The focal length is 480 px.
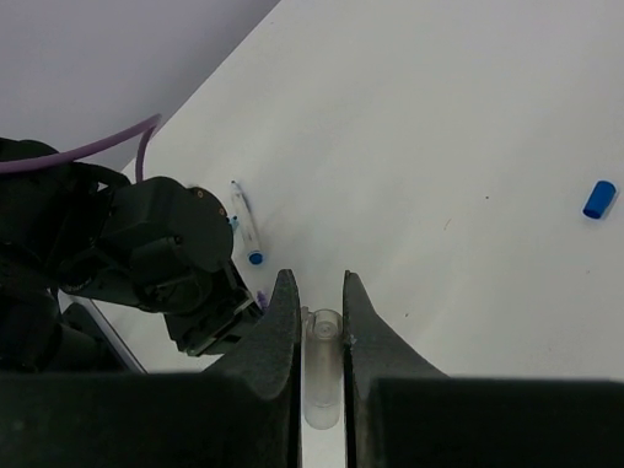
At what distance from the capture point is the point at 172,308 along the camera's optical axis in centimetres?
36.3

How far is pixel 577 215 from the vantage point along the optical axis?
0.40 m

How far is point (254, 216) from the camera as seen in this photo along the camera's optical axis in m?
0.58

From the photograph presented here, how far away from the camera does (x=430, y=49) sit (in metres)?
0.60

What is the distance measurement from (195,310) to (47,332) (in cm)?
20.4

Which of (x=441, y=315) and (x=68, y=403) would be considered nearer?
(x=68, y=403)

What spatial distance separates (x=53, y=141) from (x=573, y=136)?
72.0 centimetres

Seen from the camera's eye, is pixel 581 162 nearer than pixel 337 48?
Yes

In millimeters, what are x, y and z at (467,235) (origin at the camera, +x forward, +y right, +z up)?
(442, 145, -1)

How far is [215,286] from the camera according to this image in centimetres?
38.3

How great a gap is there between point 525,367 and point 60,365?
1.473 feet

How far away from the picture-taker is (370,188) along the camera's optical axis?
0.52 metres

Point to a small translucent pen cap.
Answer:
(324, 333)

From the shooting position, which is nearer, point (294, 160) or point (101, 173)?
point (101, 173)

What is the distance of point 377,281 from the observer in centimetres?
46.0

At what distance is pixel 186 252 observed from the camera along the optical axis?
0.959 feet

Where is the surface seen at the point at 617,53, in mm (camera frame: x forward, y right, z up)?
(471, 314, 186)

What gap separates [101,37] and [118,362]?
0.49 metres

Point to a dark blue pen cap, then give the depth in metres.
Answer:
[600,199], 0.389 metres
